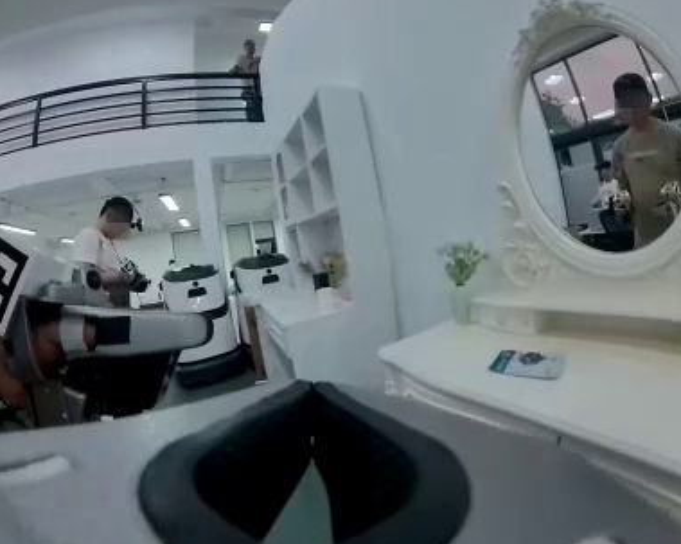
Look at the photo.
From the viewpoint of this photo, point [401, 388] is 2.4 ft away.
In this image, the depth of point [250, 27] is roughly 10.7 ft.
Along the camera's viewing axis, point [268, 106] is 9.6 ft out.
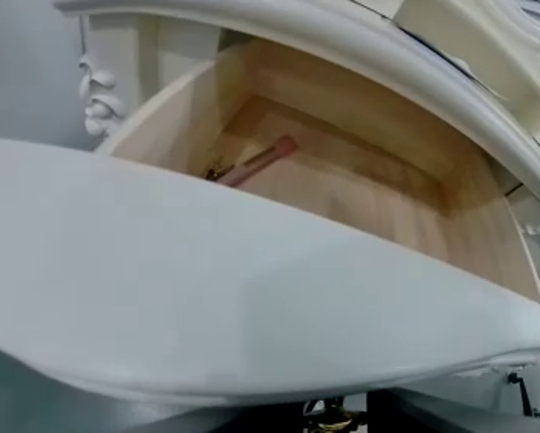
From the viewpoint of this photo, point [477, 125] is 0.5 ft away.
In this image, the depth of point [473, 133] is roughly 0.5 ft.
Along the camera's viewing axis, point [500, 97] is 1.1 ft out.
